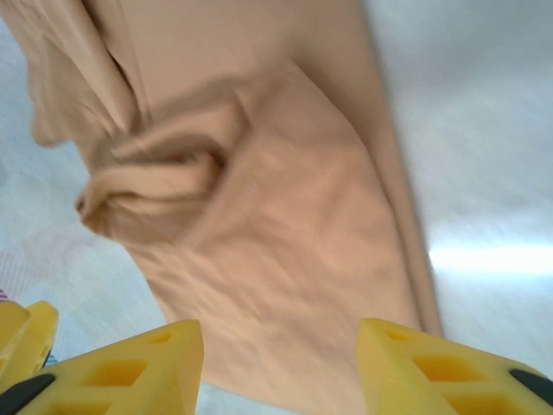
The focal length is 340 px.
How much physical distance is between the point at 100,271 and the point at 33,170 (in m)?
0.11

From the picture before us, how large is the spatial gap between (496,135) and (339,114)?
2.11 inches

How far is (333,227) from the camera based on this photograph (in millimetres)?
161

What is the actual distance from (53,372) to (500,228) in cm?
14.6

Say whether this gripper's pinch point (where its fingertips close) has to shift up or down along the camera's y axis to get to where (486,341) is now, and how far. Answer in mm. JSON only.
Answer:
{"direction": "down", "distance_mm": 26}

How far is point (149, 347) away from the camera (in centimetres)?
7.4

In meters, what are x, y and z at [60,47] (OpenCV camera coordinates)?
(-0.116, -0.088, 0.184)

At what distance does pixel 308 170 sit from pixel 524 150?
0.254 feet

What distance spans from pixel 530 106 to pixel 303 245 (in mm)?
107

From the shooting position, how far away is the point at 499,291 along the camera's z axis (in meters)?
0.14

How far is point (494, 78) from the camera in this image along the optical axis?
0.11 meters

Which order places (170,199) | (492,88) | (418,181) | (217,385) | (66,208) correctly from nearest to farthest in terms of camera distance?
(492,88) → (418,181) → (170,199) → (217,385) → (66,208)

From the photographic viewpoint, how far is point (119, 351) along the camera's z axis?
0.237ft

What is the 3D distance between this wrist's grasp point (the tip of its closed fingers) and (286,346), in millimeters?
121

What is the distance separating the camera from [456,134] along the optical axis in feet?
0.39

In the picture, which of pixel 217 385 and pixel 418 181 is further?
pixel 217 385

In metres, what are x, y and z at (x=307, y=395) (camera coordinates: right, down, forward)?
(0.022, 0.119, 0.215)

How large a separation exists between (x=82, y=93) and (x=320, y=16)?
0.14 meters

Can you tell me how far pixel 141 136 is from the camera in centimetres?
17.3

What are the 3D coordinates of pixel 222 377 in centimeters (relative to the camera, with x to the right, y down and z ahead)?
(-3.8, 12.7, 25.3)

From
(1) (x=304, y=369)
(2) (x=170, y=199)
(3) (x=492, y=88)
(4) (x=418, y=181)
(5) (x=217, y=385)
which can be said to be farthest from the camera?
(5) (x=217, y=385)

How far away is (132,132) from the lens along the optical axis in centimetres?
18.4

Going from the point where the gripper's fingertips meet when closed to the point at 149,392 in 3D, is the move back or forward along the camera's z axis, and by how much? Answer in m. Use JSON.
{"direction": "back", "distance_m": 0.034}

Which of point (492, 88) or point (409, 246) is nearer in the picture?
point (492, 88)

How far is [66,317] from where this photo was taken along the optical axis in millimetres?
460

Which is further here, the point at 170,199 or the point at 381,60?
the point at 170,199

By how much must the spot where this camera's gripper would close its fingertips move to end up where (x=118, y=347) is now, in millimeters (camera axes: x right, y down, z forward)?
(-35, -5, -19)
